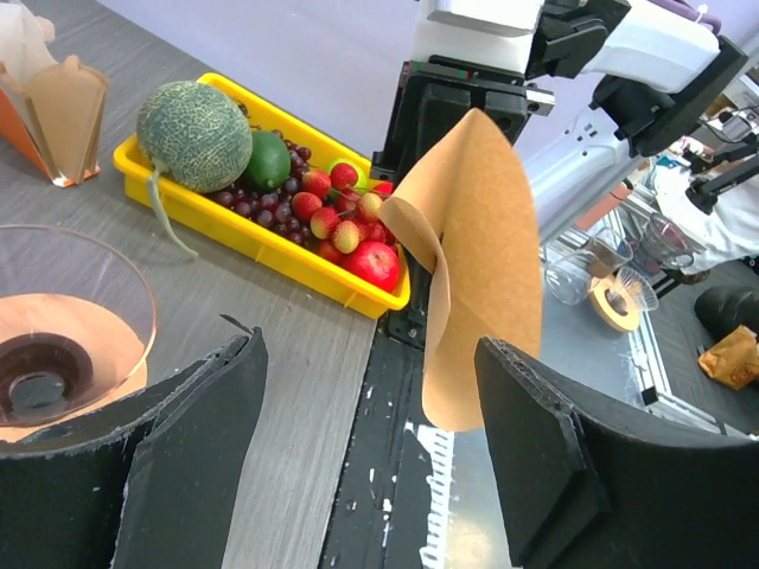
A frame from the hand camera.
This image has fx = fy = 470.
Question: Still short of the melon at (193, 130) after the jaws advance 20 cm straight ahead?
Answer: Yes

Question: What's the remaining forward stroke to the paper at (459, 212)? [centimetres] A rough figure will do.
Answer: Around 5 cm to go.

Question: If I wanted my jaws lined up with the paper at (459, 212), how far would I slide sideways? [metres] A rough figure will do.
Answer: About 0.03 m right.

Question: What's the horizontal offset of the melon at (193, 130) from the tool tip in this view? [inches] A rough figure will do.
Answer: 7 in left, more or less.

